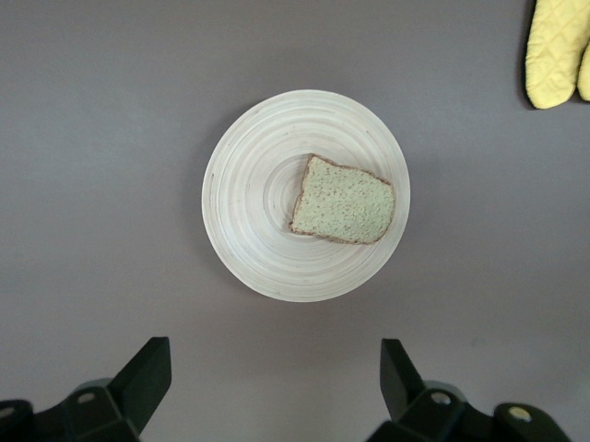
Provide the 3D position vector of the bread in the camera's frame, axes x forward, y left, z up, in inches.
20.6, -2.7, 1.2
